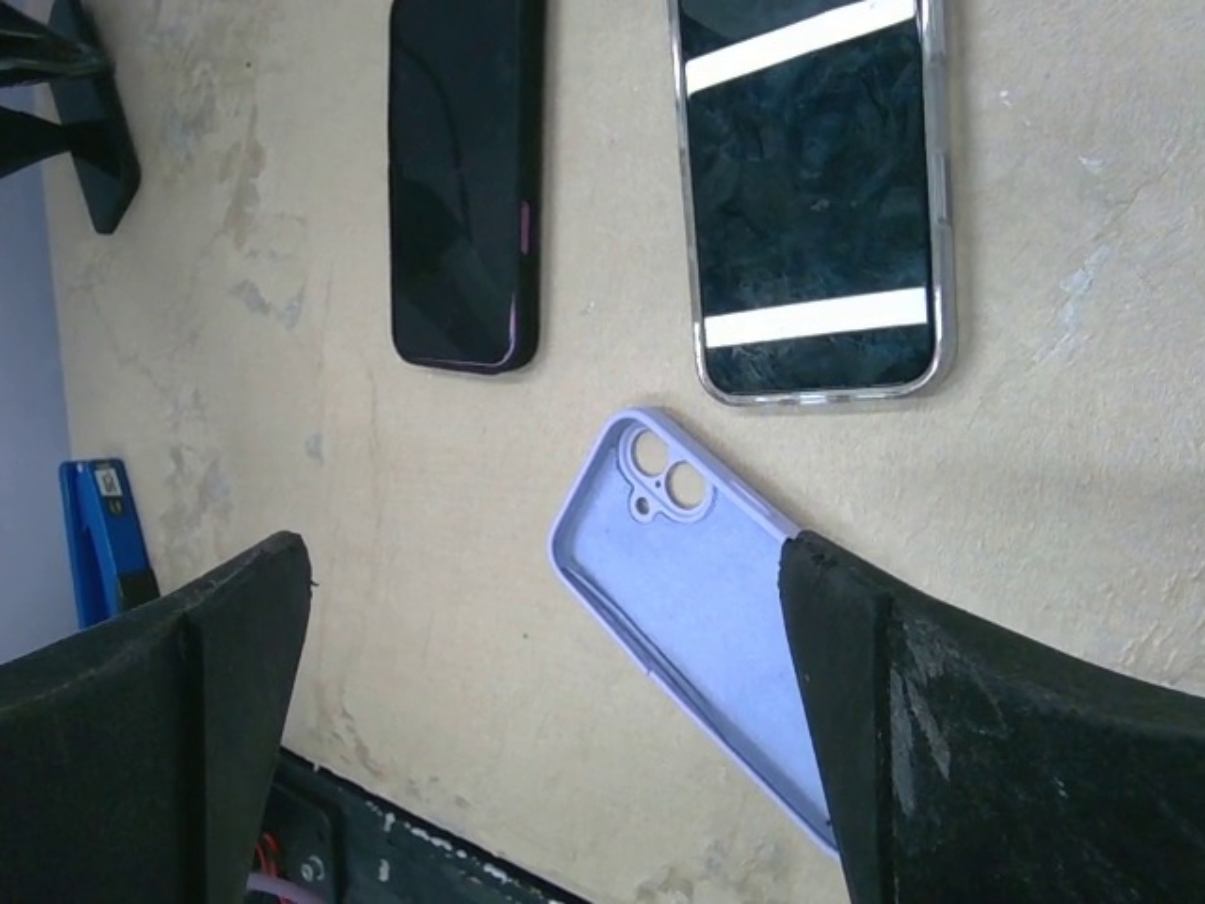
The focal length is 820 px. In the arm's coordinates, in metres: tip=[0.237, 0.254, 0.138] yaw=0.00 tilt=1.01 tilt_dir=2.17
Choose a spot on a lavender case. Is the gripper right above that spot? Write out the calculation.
Lavender case: at (669, 565)
Spot straight below the gripper: (834, 478)
Error right in the picture ≈ -0.057 m
Error up in the picture ≈ -0.035 m
Picture right, in the arm's axes = (cos(yaw), sin(yaw)) = (cos(0.00), sin(0.00)) = (1.000, 0.000)
Picture up, in the arm's axes = (-sin(yaw), cos(yaw)) = (0.000, 1.000)
Move = error right * picture right + error up * picture up = -0.057 * (1.000, 0.000) + (-0.035) * (0.000, 1.000) = (-0.057, -0.035) m
New position = tip + move = (0.237, 0.254) + (-0.057, -0.035) = (0.180, 0.219) m
Length of the move = sqrt((-0.057)^2 + (-0.035)^2) = 0.067 m
Lined up (within 0.02 m)? 0.067 >= 0.02, so no
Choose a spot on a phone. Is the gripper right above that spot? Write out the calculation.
Phone: at (464, 46)
Spot straight below the gripper: (834, 478)
Error right in the picture ≈ -0.139 m
Error up in the picture ≈ 0.152 m
Picture right, in the arm's axes = (cos(yaw), sin(yaw)) = (cos(0.00), sin(0.00)) = (1.000, 0.000)
Picture up, in the arm's axes = (-sin(yaw), cos(yaw)) = (0.000, 1.000)
Move = error right * picture right + error up * picture up = -0.139 * (1.000, 0.000) + 0.152 * (0.000, 1.000) = (-0.139, 0.152) m
New position = tip + move = (0.237, 0.254) + (-0.139, 0.152) = (0.098, 0.406) m
Length of the move = sqrt((-0.139)^2 + 0.152^2) = 0.206 m
Lined up (within 0.02 m)? 0.206 >= 0.02, so no
